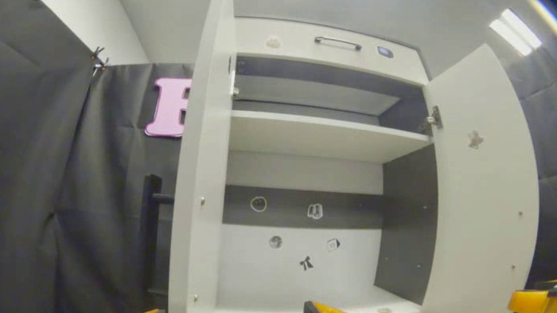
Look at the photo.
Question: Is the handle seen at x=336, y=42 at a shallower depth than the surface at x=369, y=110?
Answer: Yes.

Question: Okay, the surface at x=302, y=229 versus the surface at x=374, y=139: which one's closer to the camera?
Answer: surface at x=374, y=139

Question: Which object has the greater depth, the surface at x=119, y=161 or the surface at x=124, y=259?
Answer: surface at x=119, y=161

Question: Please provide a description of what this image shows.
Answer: The image shows a white cabinet with its doors open, revealing a shelf and several small stickers on the back panel, beside dark fabric bearing a pink letter-like shape.

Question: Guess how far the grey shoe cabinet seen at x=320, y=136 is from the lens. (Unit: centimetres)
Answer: 54

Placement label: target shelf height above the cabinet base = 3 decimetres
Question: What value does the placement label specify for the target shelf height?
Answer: The label specifies a target shelf height of 3 decimetres.

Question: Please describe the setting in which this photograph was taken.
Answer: The setting is an indoor space with dark fabric hung along the sides and a bright ceiling light overhead.

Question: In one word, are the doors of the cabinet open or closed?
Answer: Open

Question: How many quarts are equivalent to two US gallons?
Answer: Eight US quarts

